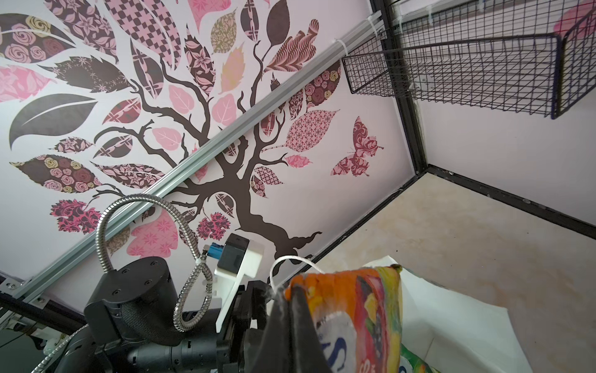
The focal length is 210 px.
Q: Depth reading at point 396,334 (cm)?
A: 12.6 centimeters
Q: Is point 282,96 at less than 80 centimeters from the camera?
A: Yes
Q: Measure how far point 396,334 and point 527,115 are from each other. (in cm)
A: 52.3 centimeters
